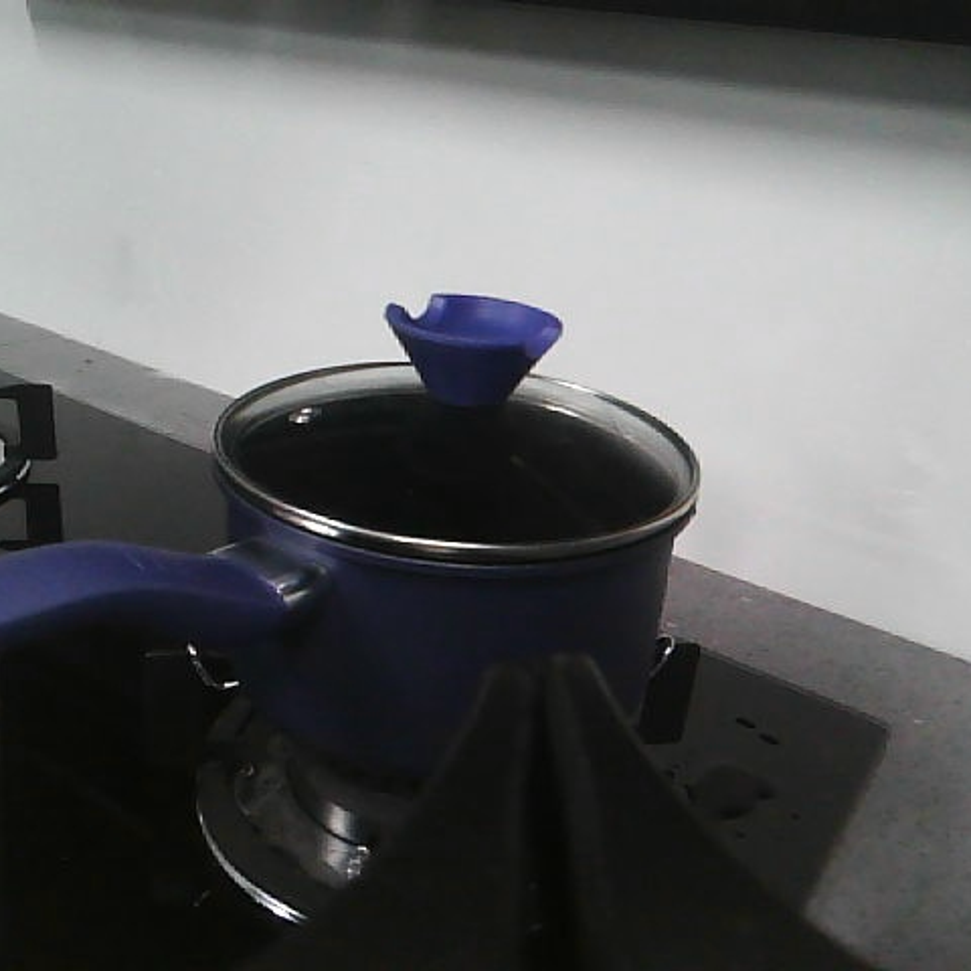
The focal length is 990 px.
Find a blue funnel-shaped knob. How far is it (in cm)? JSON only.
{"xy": [472, 344], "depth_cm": 31.6}
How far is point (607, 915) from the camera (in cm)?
6.3
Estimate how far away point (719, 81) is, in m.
0.528
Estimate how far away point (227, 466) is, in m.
0.308
